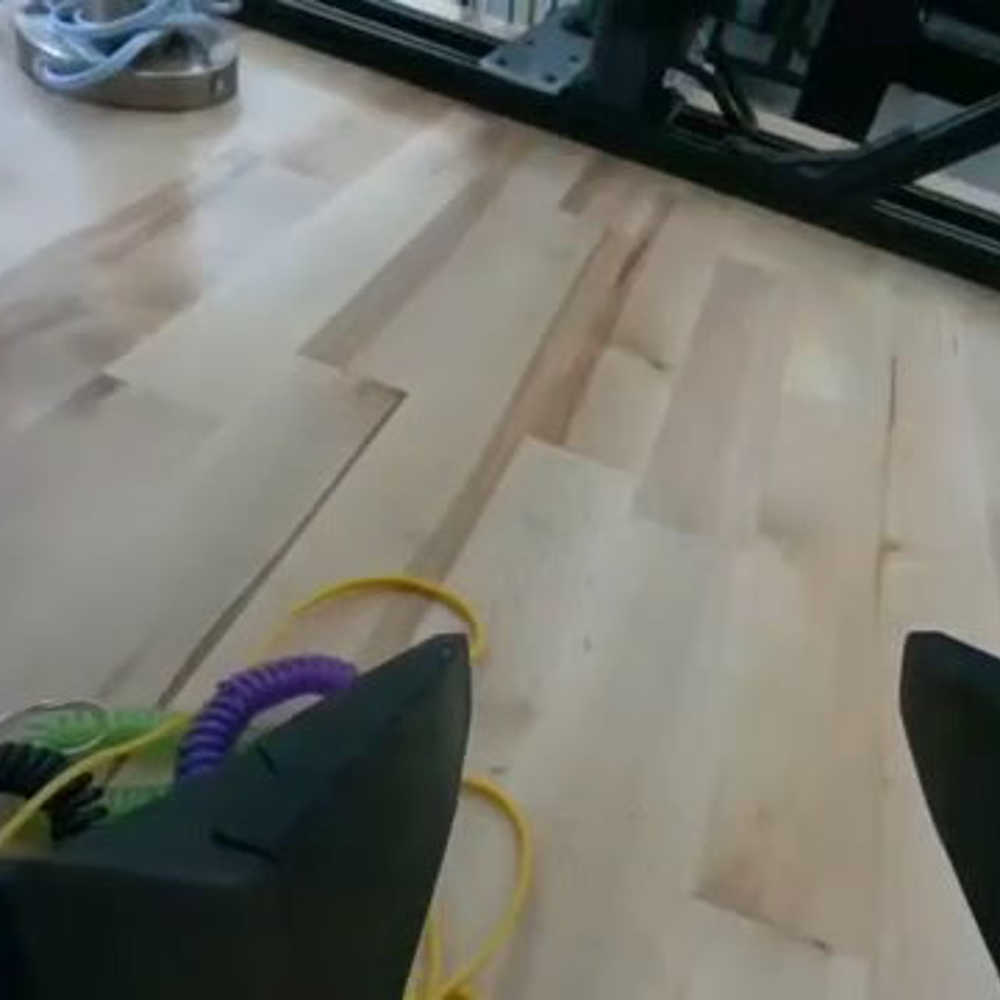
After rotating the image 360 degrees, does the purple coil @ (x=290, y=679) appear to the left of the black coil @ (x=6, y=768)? no
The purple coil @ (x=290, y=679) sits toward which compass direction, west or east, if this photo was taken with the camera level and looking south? east
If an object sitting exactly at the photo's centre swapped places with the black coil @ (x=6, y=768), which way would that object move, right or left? left
